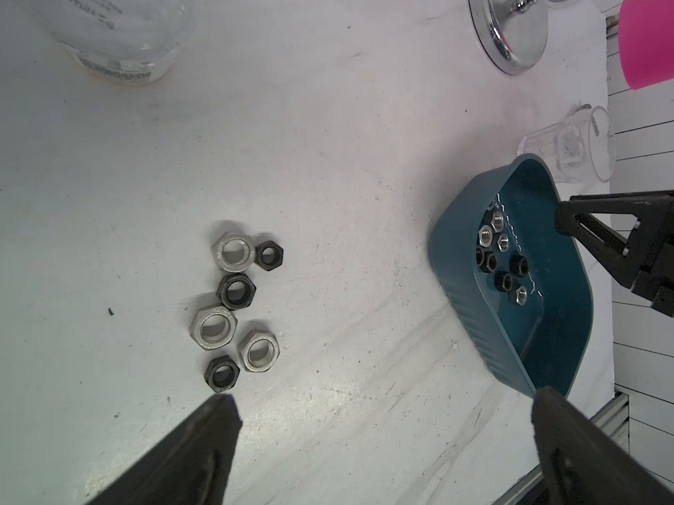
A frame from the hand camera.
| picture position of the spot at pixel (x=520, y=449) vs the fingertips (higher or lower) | Lower. |
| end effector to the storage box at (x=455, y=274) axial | 6.8 inches. |
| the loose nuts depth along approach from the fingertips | 3.6 inches. |
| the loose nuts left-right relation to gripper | Left. |
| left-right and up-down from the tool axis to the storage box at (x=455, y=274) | Right 2.8 inches; down 3.0 inches. |
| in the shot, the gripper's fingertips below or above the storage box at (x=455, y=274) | Below. |
